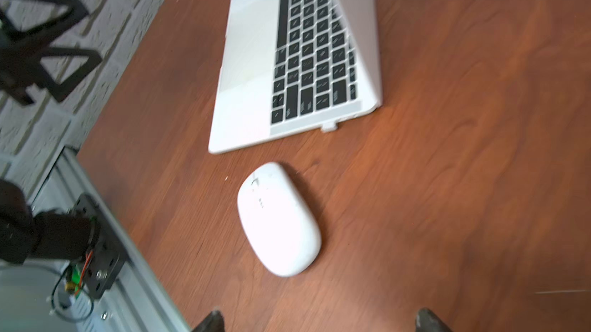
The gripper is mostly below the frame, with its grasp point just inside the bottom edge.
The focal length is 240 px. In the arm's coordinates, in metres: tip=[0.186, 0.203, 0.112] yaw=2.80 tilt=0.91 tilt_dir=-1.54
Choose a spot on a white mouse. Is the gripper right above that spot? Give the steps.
White mouse: at (278, 221)
Spot straight below the gripper: (383, 307)
Gap right in the image ≈ -0.081 m
Gap up in the image ≈ 0.064 m
Image right, in the arm's axes = (cos(yaw), sin(yaw)) = (cos(2.80), sin(2.80)) = (-0.942, 0.335)
Image up, in the arm's axes = (-sin(yaw), cos(yaw)) = (-0.335, -0.942)
Move = gap right · image right + gap up · image up = -0.081 · (-0.942, 0.335) + 0.064 · (-0.335, -0.942) = (0.055, -0.087) m
New position = tip + move = (0.186, 0.203) + (0.055, -0.087) = (0.241, 0.116) m
Distance to move = √(0.055² + (-0.087)²) = 0.103 m
Lined up (within 0.02 m)? 0.103 ≥ 0.02, so no
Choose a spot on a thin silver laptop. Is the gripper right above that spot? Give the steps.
Thin silver laptop: at (299, 72)
Spot straight below the gripper: (383, 307)
Gap right in the image ≈ -0.076 m
Gap up in the image ≈ 0.231 m
Image right, in the arm's axes = (cos(yaw), sin(yaw)) = (cos(2.80), sin(2.80)) = (-0.942, 0.335)
Image up, in the arm's axes = (-sin(yaw), cos(yaw)) = (-0.335, -0.942)
Move = gap right · image right + gap up · image up = -0.076 · (-0.942, 0.335) + 0.231 · (-0.335, -0.942) = (-0.006, -0.243) m
New position = tip + move = (0.186, 0.203) + (-0.006, -0.243) = (0.180, -0.040) m
Distance to move = √((-0.006)² + (-0.243)²) = 0.243 m
Lined up (within 0.02 m)? 0.243 ≥ 0.02, so no
